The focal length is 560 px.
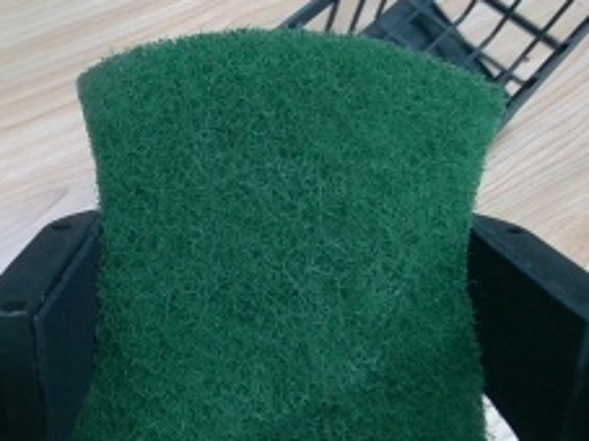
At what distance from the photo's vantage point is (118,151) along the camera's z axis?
3.28 inches

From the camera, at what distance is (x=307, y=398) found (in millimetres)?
79

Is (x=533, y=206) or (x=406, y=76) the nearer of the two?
(x=406, y=76)

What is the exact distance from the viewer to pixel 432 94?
0.089 m

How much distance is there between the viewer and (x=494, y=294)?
0.289ft

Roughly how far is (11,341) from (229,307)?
1.17 inches

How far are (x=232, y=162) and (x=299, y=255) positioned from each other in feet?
0.056

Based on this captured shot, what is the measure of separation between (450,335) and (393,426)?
0.053ft

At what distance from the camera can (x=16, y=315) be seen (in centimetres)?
6.3

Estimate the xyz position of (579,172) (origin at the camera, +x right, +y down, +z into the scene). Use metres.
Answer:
(0.168, -0.029, 0.358)

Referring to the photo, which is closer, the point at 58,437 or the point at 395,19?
the point at 58,437

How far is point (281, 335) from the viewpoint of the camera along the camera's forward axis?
8.1 centimetres

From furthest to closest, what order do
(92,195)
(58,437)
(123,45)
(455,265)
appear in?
(123,45) > (92,195) > (455,265) > (58,437)

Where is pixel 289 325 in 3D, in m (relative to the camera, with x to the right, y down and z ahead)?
(-0.001, 0.015, 0.081)

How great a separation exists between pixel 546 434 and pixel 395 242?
1.24 inches

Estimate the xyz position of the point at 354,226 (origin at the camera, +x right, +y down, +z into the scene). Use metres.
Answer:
(0.008, 0.001, 0.084)

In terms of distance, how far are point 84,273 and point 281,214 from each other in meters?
0.030

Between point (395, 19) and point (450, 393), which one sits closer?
point (450, 393)

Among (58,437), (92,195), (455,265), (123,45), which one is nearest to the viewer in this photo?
(58,437)

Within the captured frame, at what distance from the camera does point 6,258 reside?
0.261 metres

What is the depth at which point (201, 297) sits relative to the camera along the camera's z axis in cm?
8.1

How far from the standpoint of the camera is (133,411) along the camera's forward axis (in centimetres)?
7.8

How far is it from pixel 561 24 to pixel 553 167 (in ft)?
0.411
